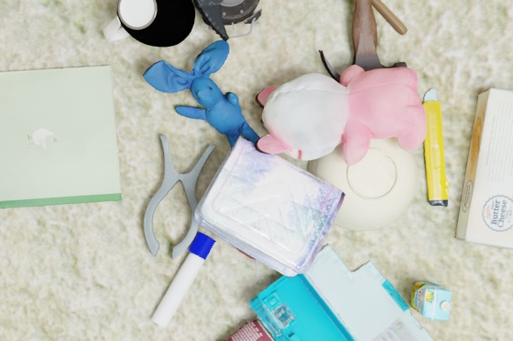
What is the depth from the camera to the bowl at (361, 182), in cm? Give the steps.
Edge pixels: (308, 169), (417, 169)
Actual size parallel to the image plane ≈ 14.4 cm
Apparent size = 417 - 308 = 109 px
Focal length ≈ 840 px
Depth = focal length * actual size / apparent size = 840 * 14.4 / 109 = 111.0 cm
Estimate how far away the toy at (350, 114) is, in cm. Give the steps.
Edge pixels: (262, 113), (425, 118)
Actual size parallel to the image plane ≈ 20.6 cm
Apparent size = sqrt((425 - 262)^2 + (118 - 113)^2) = 163 px
Depth = focal length * actual size / apparent size = 840 * 20.6 / 163 = 106.2 cm
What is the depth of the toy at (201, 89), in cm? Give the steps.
Edge pixels: (219, 39), (251, 141)
Actual size parallel to the image plane ≈ 13.9 cm
Apparent size = sqrt((251 - 219)^2 + (141 - 39)^2) = 107 px
Depth = focal length * actual size / apparent size = 840 * 13.9 / 107 = 109.1 cm
